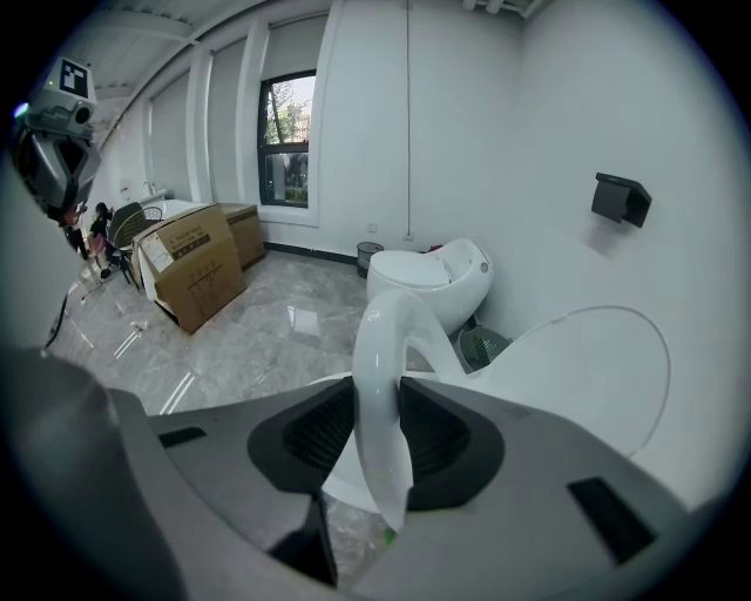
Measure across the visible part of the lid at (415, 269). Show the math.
Real span: about 40.6 cm
Opposite edges: (371, 265), (446, 273)
Span in pixels = sqrt((446 - 371)^2 + (273 - 265)^2) = 75 px
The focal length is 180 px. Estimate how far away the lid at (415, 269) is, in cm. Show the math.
Distance = focal length * real span / span in pixels = 180 * 40.6 / 75 = 97.4 cm
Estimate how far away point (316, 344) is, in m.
0.99
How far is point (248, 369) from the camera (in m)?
0.78
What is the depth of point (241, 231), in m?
1.27
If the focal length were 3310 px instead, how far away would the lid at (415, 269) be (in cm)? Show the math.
Distance = focal length * real span / span in pixels = 3310 * 40.6 / 75 = 1791.8 cm
